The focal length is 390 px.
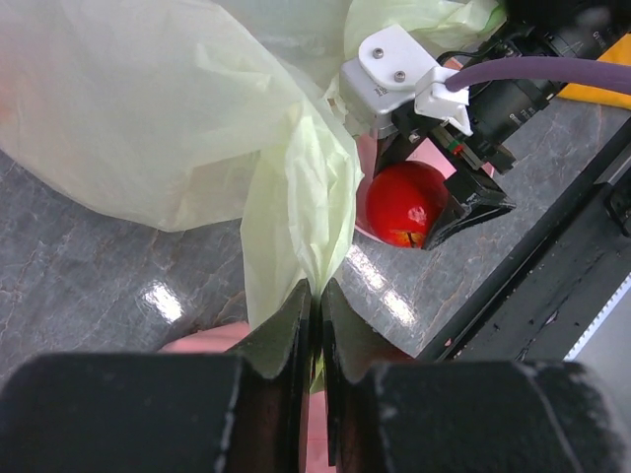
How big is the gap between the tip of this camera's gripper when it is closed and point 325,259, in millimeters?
19

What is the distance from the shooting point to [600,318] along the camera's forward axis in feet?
1.61

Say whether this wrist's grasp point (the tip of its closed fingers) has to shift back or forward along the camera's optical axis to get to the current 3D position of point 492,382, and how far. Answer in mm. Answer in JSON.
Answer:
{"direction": "back", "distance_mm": 117}

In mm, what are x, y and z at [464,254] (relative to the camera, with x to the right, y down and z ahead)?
(160, 19, 431)

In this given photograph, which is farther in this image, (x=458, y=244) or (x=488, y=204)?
(x=458, y=244)

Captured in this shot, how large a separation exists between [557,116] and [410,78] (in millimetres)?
378

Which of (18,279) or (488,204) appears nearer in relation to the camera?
(488,204)

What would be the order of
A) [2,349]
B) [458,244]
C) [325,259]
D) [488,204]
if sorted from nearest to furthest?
[325,259] < [488,204] < [2,349] < [458,244]

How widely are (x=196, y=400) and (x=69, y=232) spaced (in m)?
0.34

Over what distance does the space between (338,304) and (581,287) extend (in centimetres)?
48.9

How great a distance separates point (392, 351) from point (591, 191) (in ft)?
1.77

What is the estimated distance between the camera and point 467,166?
239 millimetres

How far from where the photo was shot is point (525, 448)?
0.095 feet

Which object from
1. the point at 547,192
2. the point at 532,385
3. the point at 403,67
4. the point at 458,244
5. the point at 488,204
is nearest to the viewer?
the point at 532,385

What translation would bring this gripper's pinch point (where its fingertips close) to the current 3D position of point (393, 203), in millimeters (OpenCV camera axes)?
(62, -47, 173)

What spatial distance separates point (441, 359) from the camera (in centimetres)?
43.0

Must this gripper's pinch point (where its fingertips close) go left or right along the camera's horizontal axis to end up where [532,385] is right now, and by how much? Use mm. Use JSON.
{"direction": "right", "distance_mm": 19}

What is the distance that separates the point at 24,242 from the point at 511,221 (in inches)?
19.03

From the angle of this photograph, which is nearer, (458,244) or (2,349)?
(2,349)

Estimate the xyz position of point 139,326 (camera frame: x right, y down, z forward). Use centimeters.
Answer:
(-15.7, 7.7, 33.2)

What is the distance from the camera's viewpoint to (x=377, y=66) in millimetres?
197

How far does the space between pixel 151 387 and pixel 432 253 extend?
1.340 feet

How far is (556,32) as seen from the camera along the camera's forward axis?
212 mm

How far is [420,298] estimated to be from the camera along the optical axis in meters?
0.41

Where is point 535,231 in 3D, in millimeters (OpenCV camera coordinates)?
(261, -8, 467)

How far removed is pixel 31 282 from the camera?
30.8 centimetres

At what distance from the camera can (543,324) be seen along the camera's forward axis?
461mm
